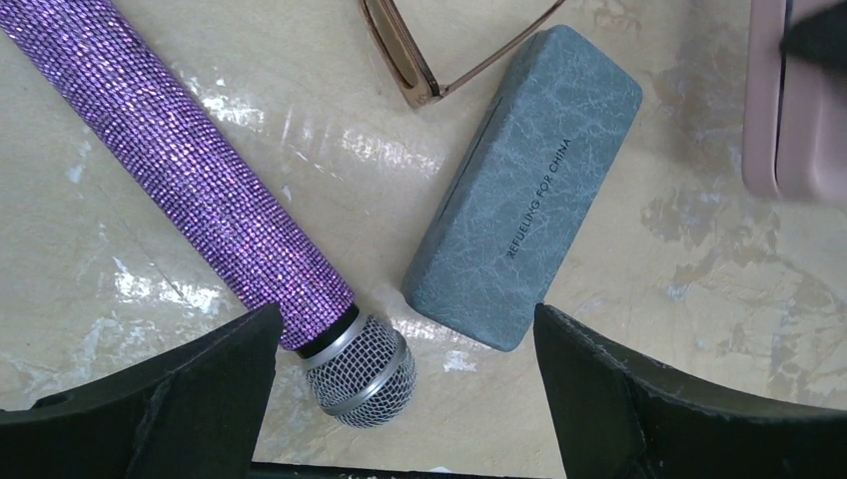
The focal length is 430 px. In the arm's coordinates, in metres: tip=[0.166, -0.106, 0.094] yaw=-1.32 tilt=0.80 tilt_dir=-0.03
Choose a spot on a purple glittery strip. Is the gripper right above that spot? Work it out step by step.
Purple glittery strip: pixel (86, 49)
Spot straight below the gripper: (369, 274)
Offset right in the image ≈ -0.111 m
Offset up in the image ≈ 0.095 m
Image right, in the arm's axes = (cos(yaw), sin(yaw)) = (cos(-1.32), sin(-1.32)) = (0.248, -0.969)
Image up, in the arm's axes = (-sin(yaw), cos(yaw)) = (0.969, 0.248)
Move = offset right · image right + offset up · image up = -0.111 · (0.248, -0.969) + 0.095 · (0.969, 0.248) = (0.065, 0.131) m
New position = tip + move = (0.166, -0.106) + (0.065, 0.131) = (0.231, 0.025) m
Length of the move = √(0.065² + 0.131²) = 0.146 m
Lined up (within 0.02 m)? 0.146 ≥ 0.02, so no
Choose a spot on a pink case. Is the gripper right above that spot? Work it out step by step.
Pink case: pixel (795, 140)
Spot straight below the gripper: (369, 274)
Offset right in the image ≈ 0.160 m
Offset up in the image ≈ 0.065 m
Image right, in the arm's axes = (cos(yaw), sin(yaw)) = (cos(-1.32), sin(-1.32)) = (0.248, -0.969)
Image up, in the arm's axes = (-sin(yaw), cos(yaw)) = (0.969, 0.248)
Move = offset right · image right + offset up · image up = 0.160 · (0.248, -0.969) + 0.065 · (0.969, 0.248) = (0.103, -0.139) m
New position = tip + move = (0.166, -0.106) + (0.103, -0.139) = (0.269, -0.245) m
Length of the move = √(0.103² + (-0.139)²) = 0.173 m
Lined up (within 0.02 m)? 0.173 ≥ 0.02, so no
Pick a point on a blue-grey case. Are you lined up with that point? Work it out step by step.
Blue-grey case: pixel (559, 115)
Spot straight below the gripper: (369, 274)
Offset right in the image ≈ 0.089 m
Offset up in the image ≈ 0.083 m
Image right, in the arm's axes = (cos(yaw), sin(yaw)) = (cos(-1.32), sin(-1.32)) = (0.248, -0.969)
Image up, in the arm's axes = (-sin(yaw), cos(yaw)) = (0.969, 0.248)
Move = offset right · image right + offset up · image up = 0.089 · (0.248, -0.969) + 0.083 · (0.969, 0.248) = (0.102, -0.066) m
New position = tip + move = (0.166, -0.106) + (0.102, -0.066) = (0.268, -0.172) m
Length of the move = √(0.102² + (-0.066)²) = 0.121 m
Lined up (within 0.02 m)? 0.121 ≥ 0.02, so no
